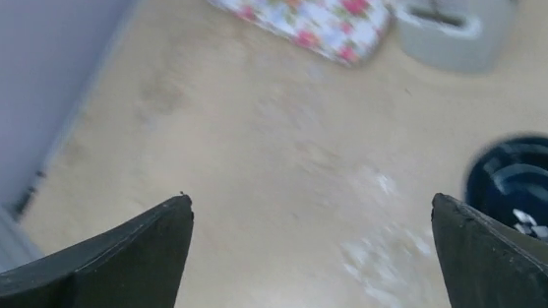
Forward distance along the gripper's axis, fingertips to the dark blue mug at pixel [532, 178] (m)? 0.128
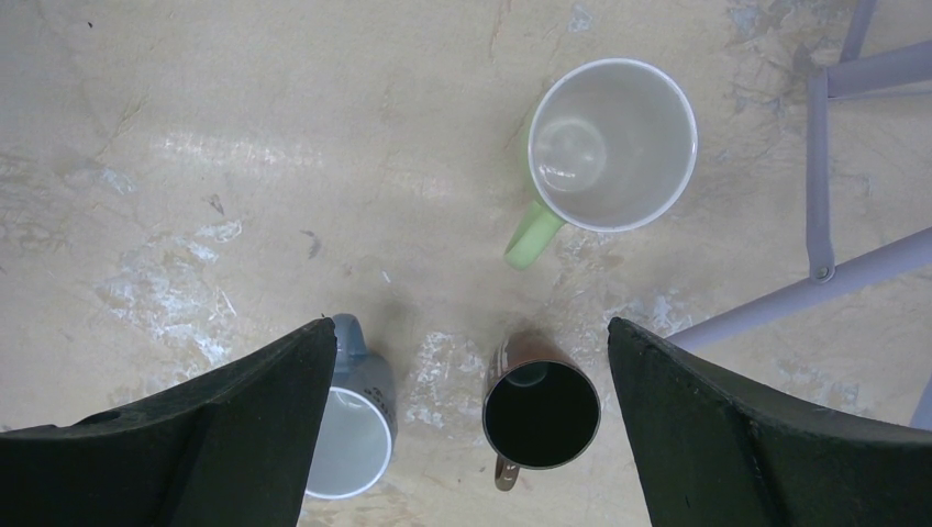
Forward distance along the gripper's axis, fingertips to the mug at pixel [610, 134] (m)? 0.194
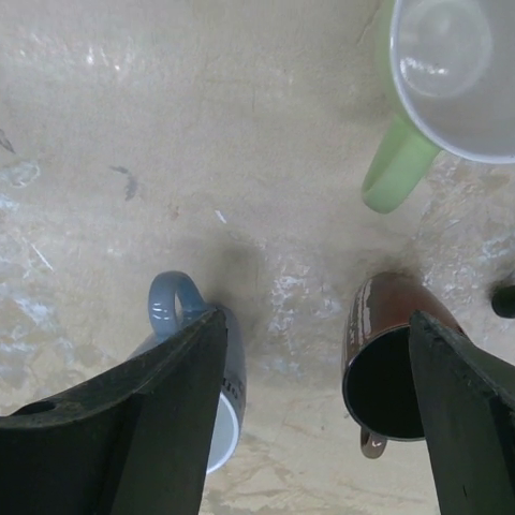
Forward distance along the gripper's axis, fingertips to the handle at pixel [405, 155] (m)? 0.068
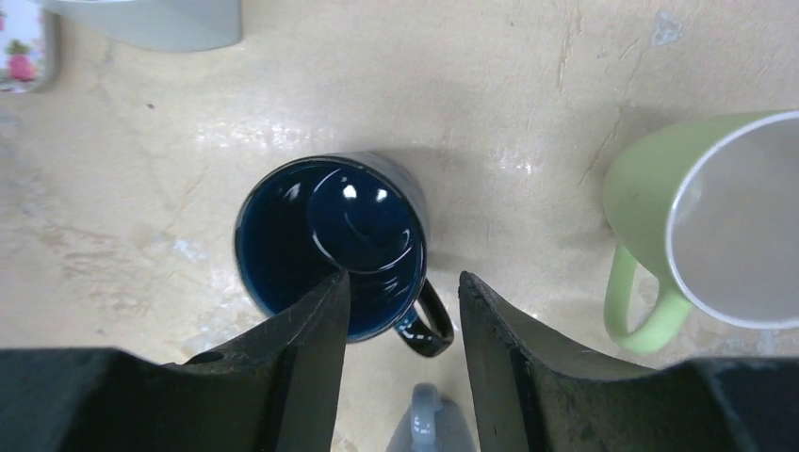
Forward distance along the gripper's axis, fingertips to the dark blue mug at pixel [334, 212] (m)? 0.108
